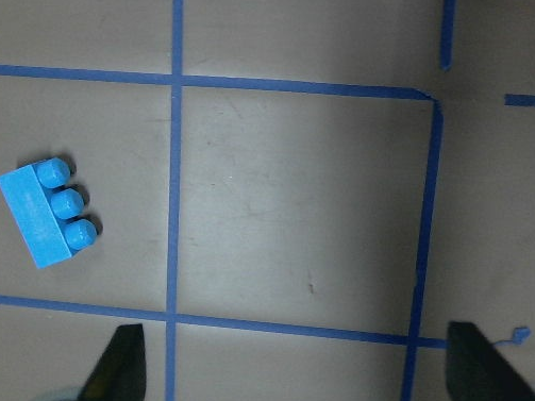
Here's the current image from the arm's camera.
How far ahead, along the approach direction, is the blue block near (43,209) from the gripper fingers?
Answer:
0.294 m
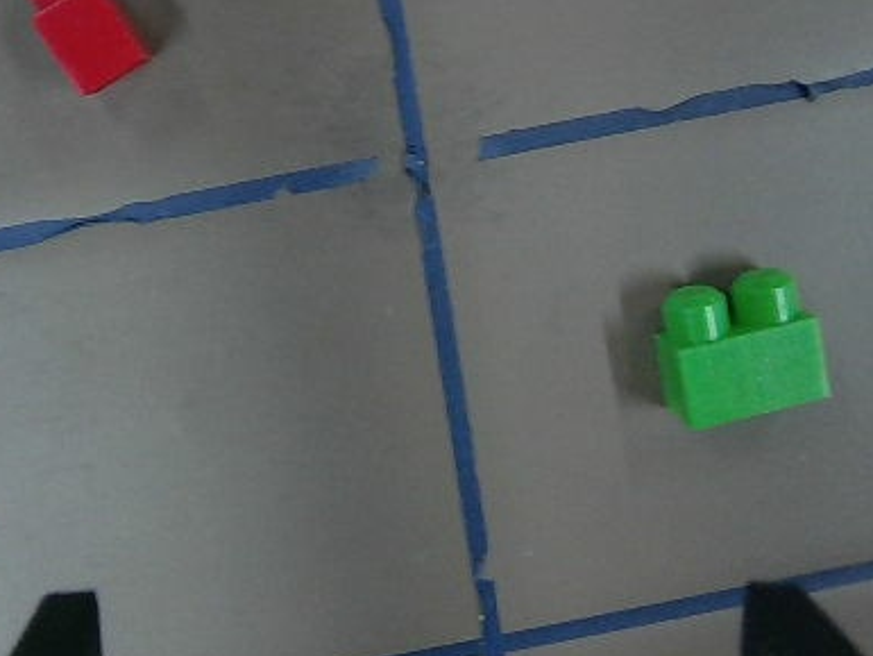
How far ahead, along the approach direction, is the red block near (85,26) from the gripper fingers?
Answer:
0.275 m
